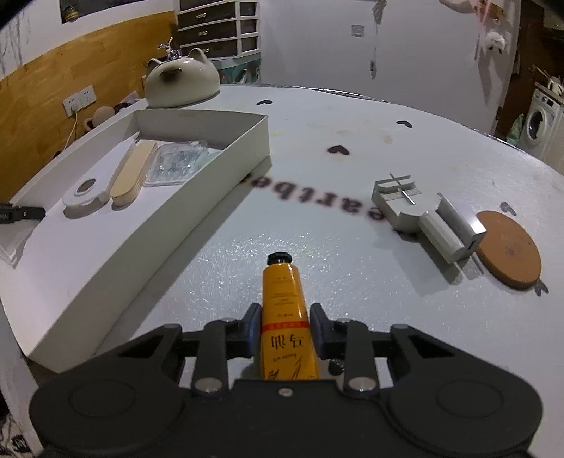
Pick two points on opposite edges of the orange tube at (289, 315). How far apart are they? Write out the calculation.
Actual size ≈ 2.2 cm
Edges: (262, 317), (307, 315)
Size in the image = √((307 - 262)² + (317 - 315)²) = 45 px
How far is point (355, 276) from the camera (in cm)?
19.2
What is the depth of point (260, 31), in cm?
95.4
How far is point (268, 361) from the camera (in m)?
0.11
